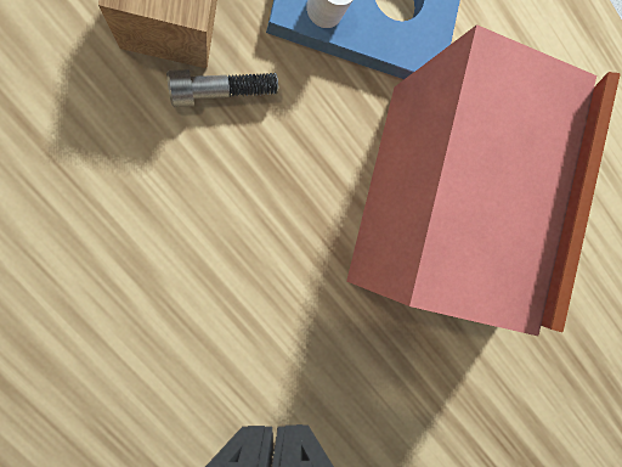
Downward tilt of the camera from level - 76 degrees
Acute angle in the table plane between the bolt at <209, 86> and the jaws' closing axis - 6 degrees
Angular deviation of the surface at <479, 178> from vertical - 90 degrees
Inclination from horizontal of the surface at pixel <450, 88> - 90 degrees
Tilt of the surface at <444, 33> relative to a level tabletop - 0 degrees
